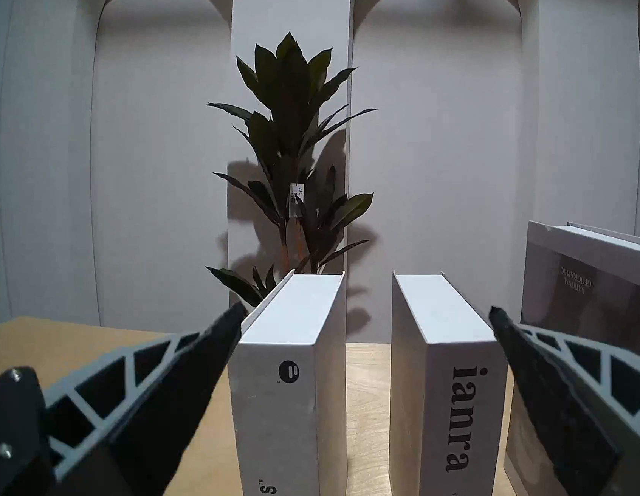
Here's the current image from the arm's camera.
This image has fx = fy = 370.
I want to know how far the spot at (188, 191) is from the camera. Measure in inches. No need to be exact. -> 70
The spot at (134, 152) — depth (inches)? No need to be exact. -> 70
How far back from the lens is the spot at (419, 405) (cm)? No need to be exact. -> 21
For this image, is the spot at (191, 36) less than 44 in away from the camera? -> no
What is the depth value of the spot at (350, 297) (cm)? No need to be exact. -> 178
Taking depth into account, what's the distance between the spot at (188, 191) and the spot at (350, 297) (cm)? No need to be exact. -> 92
